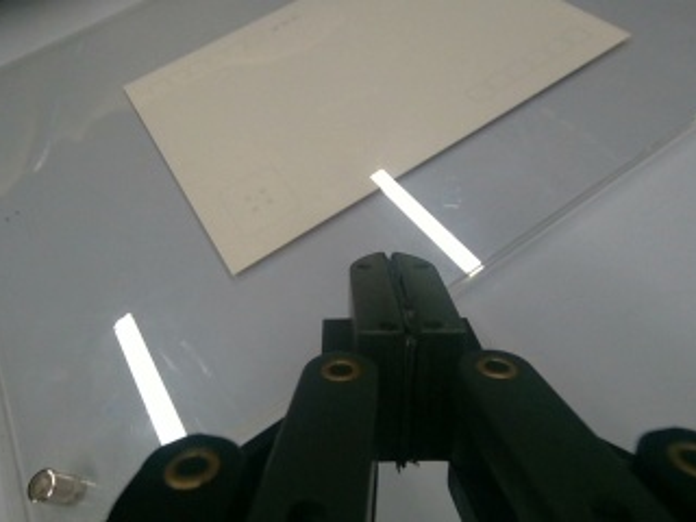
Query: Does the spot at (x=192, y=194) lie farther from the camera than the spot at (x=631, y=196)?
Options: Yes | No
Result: Yes
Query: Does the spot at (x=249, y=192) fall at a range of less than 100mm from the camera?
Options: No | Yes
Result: No
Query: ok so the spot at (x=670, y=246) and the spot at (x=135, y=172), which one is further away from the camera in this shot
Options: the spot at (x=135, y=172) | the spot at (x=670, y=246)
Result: the spot at (x=135, y=172)
